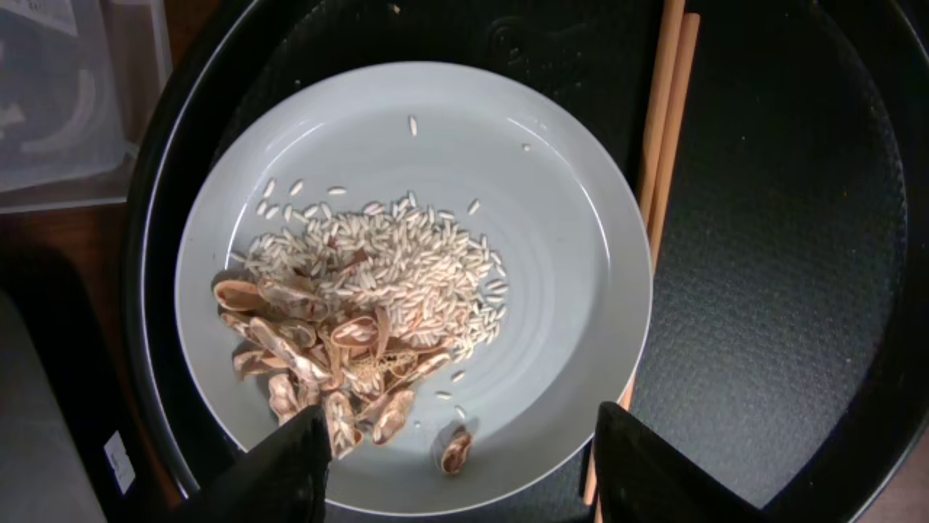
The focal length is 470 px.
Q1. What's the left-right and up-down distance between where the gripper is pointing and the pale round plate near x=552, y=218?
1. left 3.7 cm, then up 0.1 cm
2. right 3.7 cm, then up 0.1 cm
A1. 2. right 3.7 cm, then up 0.1 cm

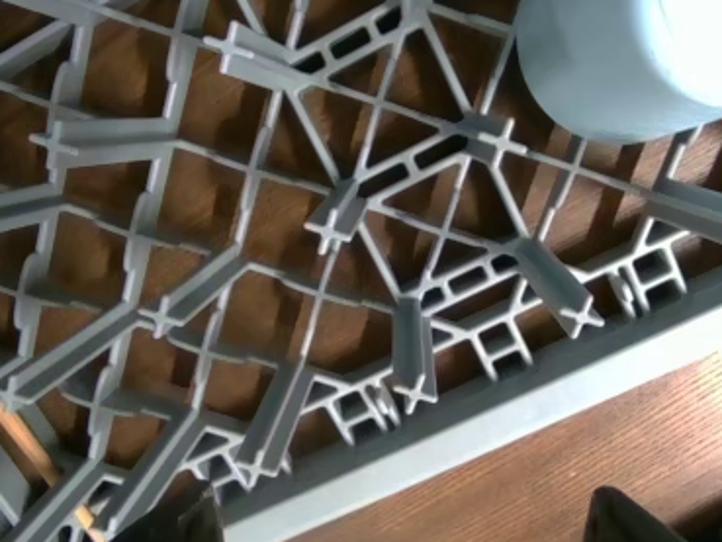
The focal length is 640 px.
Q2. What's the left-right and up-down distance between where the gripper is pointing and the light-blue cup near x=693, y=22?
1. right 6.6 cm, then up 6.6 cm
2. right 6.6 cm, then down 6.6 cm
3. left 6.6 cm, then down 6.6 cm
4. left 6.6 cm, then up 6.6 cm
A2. 1. right 6.6 cm, then up 6.6 cm

